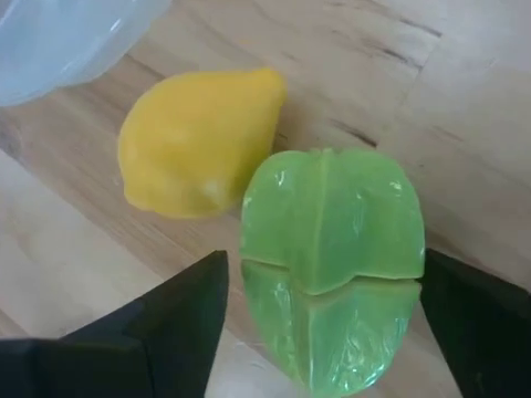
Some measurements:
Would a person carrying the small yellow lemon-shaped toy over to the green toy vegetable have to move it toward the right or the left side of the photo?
Right
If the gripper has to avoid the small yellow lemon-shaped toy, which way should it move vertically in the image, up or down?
Down
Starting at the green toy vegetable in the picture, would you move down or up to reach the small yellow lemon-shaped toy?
Up
